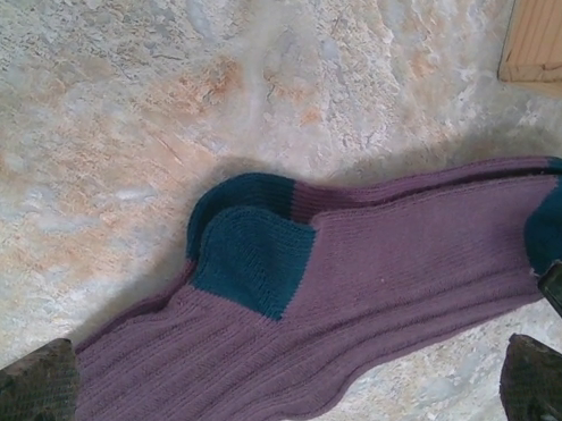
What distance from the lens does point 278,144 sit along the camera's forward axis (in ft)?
0.540

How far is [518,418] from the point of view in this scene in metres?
0.088

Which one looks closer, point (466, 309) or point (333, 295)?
point (333, 295)

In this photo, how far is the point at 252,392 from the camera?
17.8cm

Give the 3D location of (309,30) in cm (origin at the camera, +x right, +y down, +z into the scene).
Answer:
(1.0, -6.4, 15.8)

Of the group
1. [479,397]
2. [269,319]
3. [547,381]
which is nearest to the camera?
[547,381]

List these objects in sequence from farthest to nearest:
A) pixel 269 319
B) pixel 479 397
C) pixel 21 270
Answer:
pixel 479 397, pixel 269 319, pixel 21 270

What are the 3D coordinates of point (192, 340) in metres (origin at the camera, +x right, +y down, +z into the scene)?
(-0.032, 0.048, 0.163)

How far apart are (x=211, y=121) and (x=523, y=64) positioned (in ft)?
0.415

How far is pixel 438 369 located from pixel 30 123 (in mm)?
205

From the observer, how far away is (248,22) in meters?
0.151

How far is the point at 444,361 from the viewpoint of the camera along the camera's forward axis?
0.719 feet

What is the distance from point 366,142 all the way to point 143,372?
4.78 inches

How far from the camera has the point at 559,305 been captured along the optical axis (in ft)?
0.592

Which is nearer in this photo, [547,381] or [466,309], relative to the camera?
[547,381]

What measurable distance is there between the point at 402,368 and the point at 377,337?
3.2cm

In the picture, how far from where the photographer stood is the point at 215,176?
16.0 centimetres

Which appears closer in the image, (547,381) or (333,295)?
(547,381)

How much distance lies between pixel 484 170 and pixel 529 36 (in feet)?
0.184

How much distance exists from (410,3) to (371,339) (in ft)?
0.450

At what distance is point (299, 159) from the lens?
168 mm

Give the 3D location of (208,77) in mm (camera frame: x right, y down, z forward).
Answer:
(-25, -45, 151)

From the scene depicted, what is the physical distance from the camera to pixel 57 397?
8.8 cm
